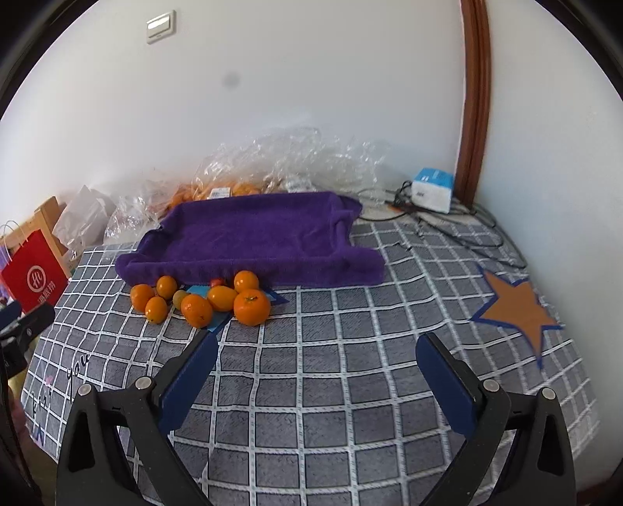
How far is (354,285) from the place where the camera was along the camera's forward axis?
305 millimetres

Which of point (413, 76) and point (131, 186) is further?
point (131, 186)

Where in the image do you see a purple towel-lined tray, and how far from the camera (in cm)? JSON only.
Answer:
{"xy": [253, 234], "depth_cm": 39.6}

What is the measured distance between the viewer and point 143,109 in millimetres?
419

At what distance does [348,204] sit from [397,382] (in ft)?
1.107

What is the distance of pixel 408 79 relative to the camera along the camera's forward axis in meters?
0.427

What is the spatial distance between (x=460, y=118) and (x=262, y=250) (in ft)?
2.036

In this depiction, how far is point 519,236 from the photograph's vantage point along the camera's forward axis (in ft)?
1.301

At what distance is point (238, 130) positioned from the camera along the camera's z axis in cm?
50.2

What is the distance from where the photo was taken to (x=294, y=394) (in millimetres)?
197

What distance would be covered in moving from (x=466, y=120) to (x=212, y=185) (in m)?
0.677

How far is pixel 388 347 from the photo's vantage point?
0.233 meters

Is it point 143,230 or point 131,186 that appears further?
point 131,186

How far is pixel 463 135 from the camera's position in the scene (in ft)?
1.624

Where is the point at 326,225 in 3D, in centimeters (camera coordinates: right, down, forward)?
(1.8, -6.8, 40.8)

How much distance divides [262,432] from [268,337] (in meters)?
0.105

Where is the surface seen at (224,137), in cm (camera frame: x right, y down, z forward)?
(-22.9, -31.9, 51.0)

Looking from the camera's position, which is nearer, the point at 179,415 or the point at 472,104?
the point at 179,415

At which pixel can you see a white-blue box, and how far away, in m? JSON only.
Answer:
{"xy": [433, 189], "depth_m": 0.442}
